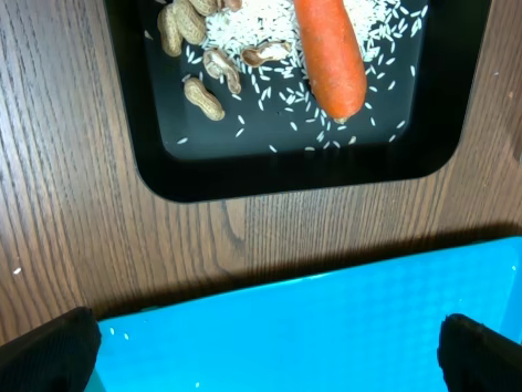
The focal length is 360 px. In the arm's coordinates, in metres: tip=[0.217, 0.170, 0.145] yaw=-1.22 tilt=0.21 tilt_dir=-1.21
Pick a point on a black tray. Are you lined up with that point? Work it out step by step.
Black tray: pixel (220, 169)
Spot straight below the gripper: (219, 150)
Gap right in the image ~ -0.001 m
Gap up in the image ~ -0.010 m
Image right, in the arm's axes = (cos(yaw), sin(yaw)) = (cos(-1.22), sin(-1.22)) = (0.344, -0.939)
Image up, in the arm's axes = (-sin(yaw), cos(yaw)) = (0.939, 0.344)
Move = gap right * image right + gap up * image up = -0.001 * (0.344, -0.939) + (-0.010) * (0.939, 0.344) = (-0.010, -0.003) m
Target = tip + move = (0.217, 0.170) + (-0.010, -0.003) = (0.207, 0.167) m
Length of the move = sqrt((-0.010)**2 + (-0.003)**2) = 0.010 m
Lined up (within 0.02 m)? 0.010 < 0.02, so yes
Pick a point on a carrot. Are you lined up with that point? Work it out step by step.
Carrot: pixel (331, 48)
Spot straight below the gripper: (219, 150)
Gap right in the image ~ 0.058 m
Gap up in the image ~ 0.063 m
Image right, in the arm's axes = (cos(yaw), sin(yaw)) = (cos(-1.22), sin(-1.22)) = (0.344, -0.939)
Image up, in the arm's axes = (-sin(yaw), cos(yaw)) = (0.939, 0.344)
Move = gap right * image right + gap up * image up = 0.058 * (0.344, -0.939) + 0.063 * (0.939, 0.344) = (0.079, -0.033) m
Target = tip + move = (0.217, 0.170) + (0.079, -0.033) = (0.296, 0.137) m
Length of the move = sqrt(0.079**2 + (-0.033)**2) = 0.086 m
Lined up (within 0.02 m)? 0.086 >= 0.02, so no
